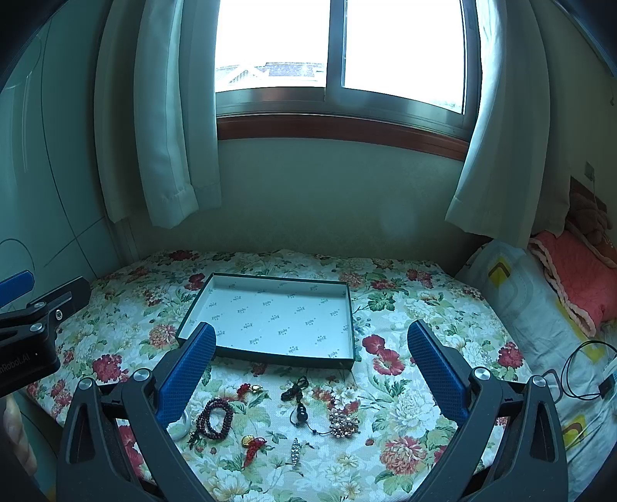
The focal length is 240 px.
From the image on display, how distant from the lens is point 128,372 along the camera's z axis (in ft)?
1.025

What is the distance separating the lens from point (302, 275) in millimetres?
610

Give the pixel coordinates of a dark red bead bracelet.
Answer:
(214, 418)

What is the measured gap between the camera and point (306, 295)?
1.781ft

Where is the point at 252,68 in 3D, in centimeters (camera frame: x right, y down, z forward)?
(-20.3, -65.2, 59.8)

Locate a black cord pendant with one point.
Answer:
[299,402]

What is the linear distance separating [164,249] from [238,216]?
349mm

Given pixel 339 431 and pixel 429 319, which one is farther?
pixel 429 319

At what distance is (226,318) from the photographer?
46.4 centimetres

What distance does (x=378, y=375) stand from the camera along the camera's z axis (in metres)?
0.367

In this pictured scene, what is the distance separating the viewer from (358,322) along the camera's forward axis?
47.5 cm

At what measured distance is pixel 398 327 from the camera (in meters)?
0.463

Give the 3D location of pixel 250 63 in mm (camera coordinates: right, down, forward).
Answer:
(-209, -671, 587)

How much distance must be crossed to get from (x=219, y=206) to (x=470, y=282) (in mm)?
855

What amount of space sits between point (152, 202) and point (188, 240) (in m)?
0.285

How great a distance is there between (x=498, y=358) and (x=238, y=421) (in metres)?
0.523

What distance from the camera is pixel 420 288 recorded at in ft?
1.925

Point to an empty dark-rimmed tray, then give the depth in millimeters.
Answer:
[351,309], 462 millimeters

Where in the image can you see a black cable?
[582,370]

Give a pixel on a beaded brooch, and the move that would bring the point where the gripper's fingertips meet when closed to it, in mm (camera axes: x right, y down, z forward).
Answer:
(343, 421), offset (45, 203, 156)

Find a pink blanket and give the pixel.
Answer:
(570, 270)

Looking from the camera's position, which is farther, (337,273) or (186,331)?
(337,273)
